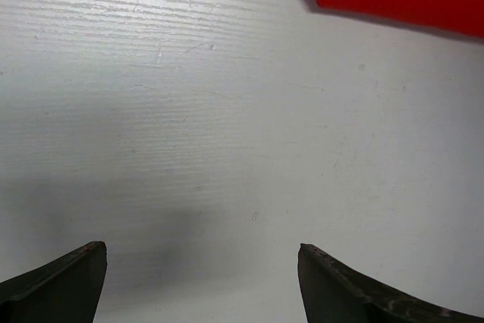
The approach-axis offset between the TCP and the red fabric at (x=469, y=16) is 163 mm.
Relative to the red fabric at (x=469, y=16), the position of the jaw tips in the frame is lower.
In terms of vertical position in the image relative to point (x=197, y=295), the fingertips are further up.
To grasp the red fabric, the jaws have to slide right.
